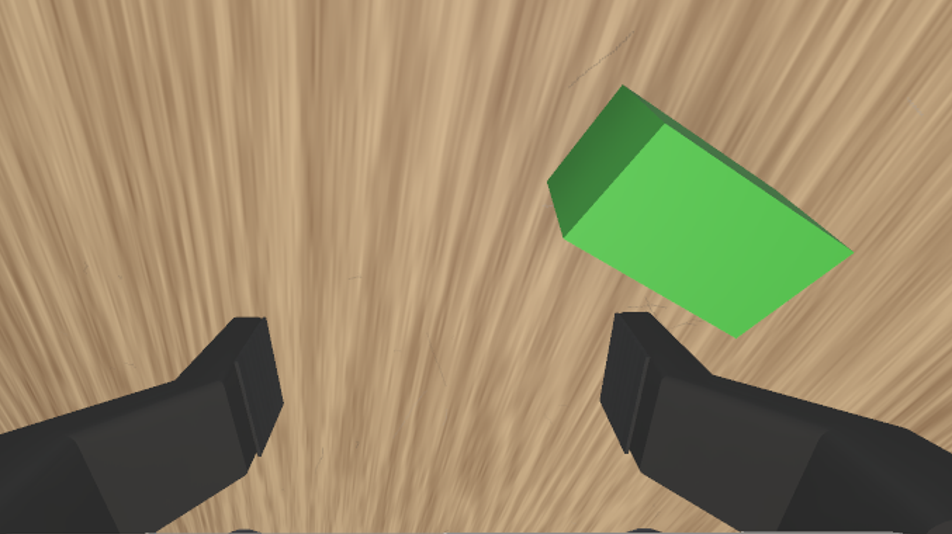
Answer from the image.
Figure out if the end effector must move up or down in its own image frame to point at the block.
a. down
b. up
b
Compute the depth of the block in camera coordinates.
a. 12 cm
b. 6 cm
a
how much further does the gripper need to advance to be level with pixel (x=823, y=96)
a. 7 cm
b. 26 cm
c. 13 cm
a
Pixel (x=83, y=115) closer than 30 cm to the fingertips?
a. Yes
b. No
a
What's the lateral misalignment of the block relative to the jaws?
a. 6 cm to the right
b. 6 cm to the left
a
